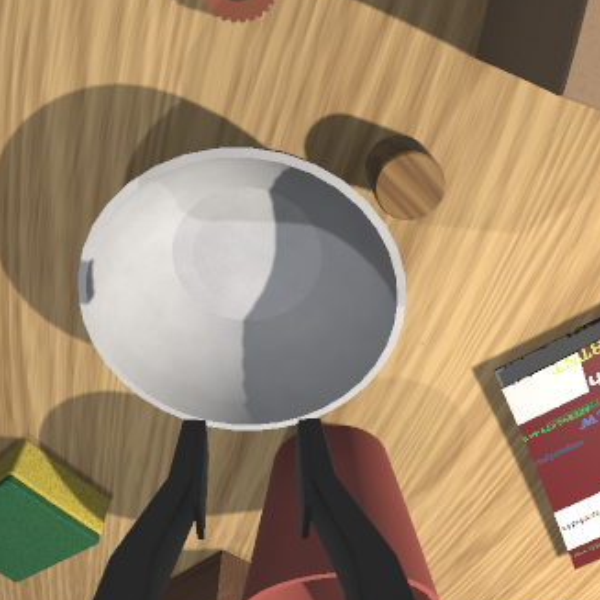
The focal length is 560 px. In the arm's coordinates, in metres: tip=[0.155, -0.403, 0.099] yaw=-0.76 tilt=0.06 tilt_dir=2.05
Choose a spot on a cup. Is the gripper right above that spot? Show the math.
Cup: at (309, 558)
Spot straight below the gripper: (264, 263)
Gap right in the image ≈ 0.021 m
Gap up in the image ≈ -0.081 m
Image right, in the arm's axes = (cos(yaw), sin(yaw)) = (cos(-0.76), sin(-0.76)) = (0.725, -0.689)
Image up, in the arm's axes = (-sin(yaw), cos(yaw)) = (0.689, 0.725)
Move = gap right × image right + gap up × image up = 0.021 × (0.725, -0.689) + (-0.081) × (0.689, 0.725) = (-0.041, -0.073) m
Target = tip + move = (0.155, -0.403) + (-0.041, -0.073) = (0.114, -0.476) m
Distance to move = √((-0.041)² + (-0.073)²) = 0.084 m
Lined up (within 0.02 m)? 0.084 ≥ 0.02, so no
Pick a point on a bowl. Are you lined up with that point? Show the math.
Bowl: at (243, 288)
Spot straight below the gripper: (264, 263)
Gap right in the image ≈ -0.008 m
Gap up in the image ≈ -0.012 m
Image right, in the arm's axes = (cos(yaw), sin(yaw)) = (cos(-0.76), sin(-0.76)) = (0.725, -0.689)
Image up, in the arm's axes = (-sin(yaw), cos(yaw)) = (0.689, 0.725)
Move = gap right × image right + gap up × image up = -0.008 × (0.725, -0.689) + (-0.012) × (0.689, 0.725) = (-0.014, -0.003) m
Target = tip + move = (0.155, -0.403) + (-0.014, -0.003) = (0.141, -0.406) m
Distance to move = √((-0.014)² + (-0.003)²) = 0.014 m
Lined up (within 0.02 m)? 0.014 < 0.02, so yes
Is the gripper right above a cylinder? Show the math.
Cylinder: at (404, 177)
Spot straight below the gripper: (264, 263)
Gap right in the image ≈ 0.047 m
Gap up in the image ≈ 0.045 m
Image right, in the arm's axes = (cos(yaw), sin(yaw)) = (cos(-0.76), sin(-0.76)) = (0.725, -0.689)
Image up, in the arm's axes = (-sin(yaw), cos(yaw)) = (0.689, 0.725)
Move = gap right × image right + gap up × image up = 0.047 × (0.725, -0.689) + 0.045 × (0.689, 0.725) = (0.065, 0.000) m
Target = tip + move = (0.155, -0.403) + (0.065, 0.000) = (0.220, -0.403) m
Distance to move = √(0.065² + 0.000²) = 0.065 m
Lined up (within 0.02 m)? 0.065 ≥ 0.02, so no
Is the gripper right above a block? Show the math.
Block: at (204, 599)
Spot straight below the gripper: (264, 263)
Gap right in the image ≈ -0.034 m
Gap up in the image ≈ -0.214 m
Image right, in the arm's axes = (cos(yaw), sin(yaw)) = (cos(-0.76), sin(-0.76)) = (0.725, -0.689)
Image up, in the arm's axes = (-sin(yaw), cos(yaw)) = (0.689, 0.725)
Move = gap right × image right + gap up × image up = -0.034 × (0.725, -0.689) + (-0.214) × (0.689, 0.725) = (-0.172, -0.132) m
Target = tip + move = (0.155, -0.403) + (-0.172, -0.132) = (-0.017, -0.535) m
Distance to move = √((-0.172)² + (-0.132)²) = 0.217 m
Lined up (within 0.02 m)? 0.217 ≥ 0.02, so no
